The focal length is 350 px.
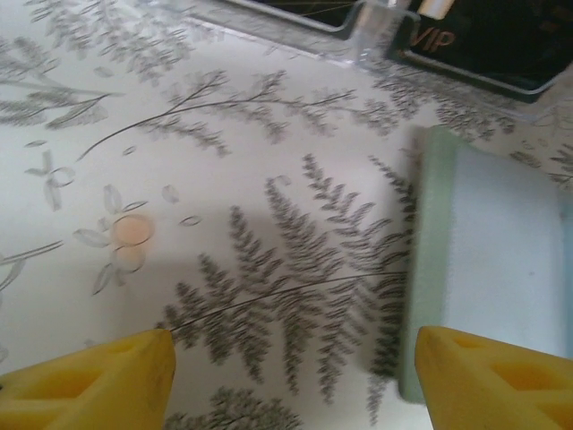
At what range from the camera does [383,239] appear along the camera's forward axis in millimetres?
142

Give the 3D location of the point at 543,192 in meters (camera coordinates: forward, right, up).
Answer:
(0.155, 0.114, 0.011)

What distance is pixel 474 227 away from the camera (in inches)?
5.43

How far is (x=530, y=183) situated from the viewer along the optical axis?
154 mm

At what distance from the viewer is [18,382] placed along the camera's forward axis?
6.1 centimetres

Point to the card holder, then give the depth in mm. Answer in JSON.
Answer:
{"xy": [501, 260], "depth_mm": 138}

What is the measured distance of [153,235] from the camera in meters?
0.12

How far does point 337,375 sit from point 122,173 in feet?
0.35

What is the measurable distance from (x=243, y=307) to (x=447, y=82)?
5.71 inches

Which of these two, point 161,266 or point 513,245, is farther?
point 513,245

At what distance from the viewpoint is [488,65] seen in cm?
16.3

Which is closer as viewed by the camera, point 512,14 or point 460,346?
point 460,346

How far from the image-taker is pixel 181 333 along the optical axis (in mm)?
115

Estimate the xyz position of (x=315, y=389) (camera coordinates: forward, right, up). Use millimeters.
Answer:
(120, 9, -60)

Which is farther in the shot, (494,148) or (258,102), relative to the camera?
(494,148)

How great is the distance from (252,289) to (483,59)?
0.488ft

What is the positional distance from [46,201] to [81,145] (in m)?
0.02

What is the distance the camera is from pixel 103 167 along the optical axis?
12.3cm
